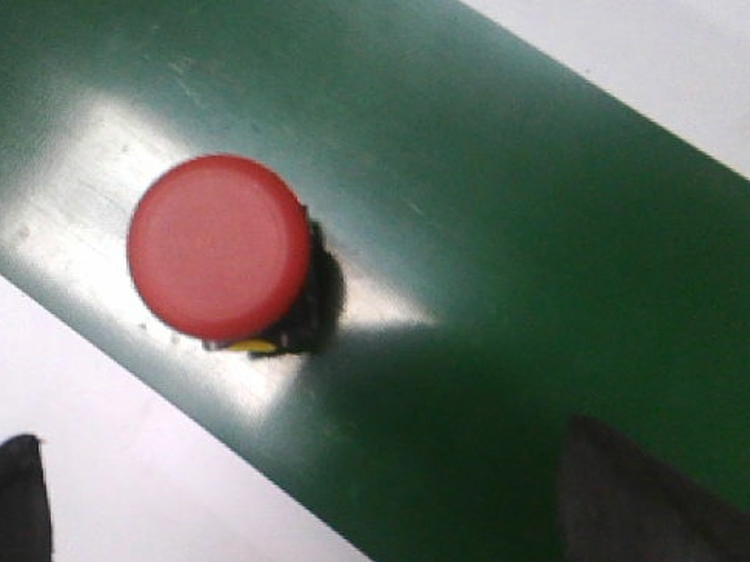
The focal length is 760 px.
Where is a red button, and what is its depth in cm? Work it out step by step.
Location: (217, 240)
Endpoints: (218, 156), (218, 341)
Span in pixels = 341 − 156 = 185 px
Actual span ≈ 3.7 cm
Distance = focal length × actual span / span in pixels = 760 × 3.7 / 185 = 15.2 cm
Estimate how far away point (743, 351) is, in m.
0.21
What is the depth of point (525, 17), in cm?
29.7
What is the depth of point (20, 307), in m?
0.31
